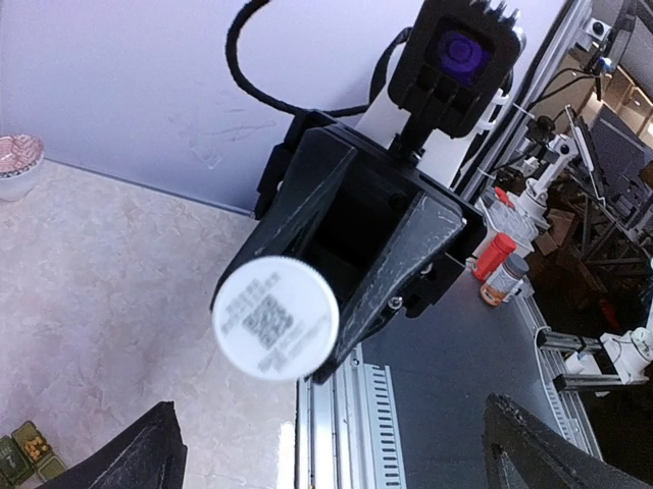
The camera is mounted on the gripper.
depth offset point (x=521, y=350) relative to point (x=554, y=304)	-1.810 meters
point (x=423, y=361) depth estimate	0.507 meters
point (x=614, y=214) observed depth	2.750 meters
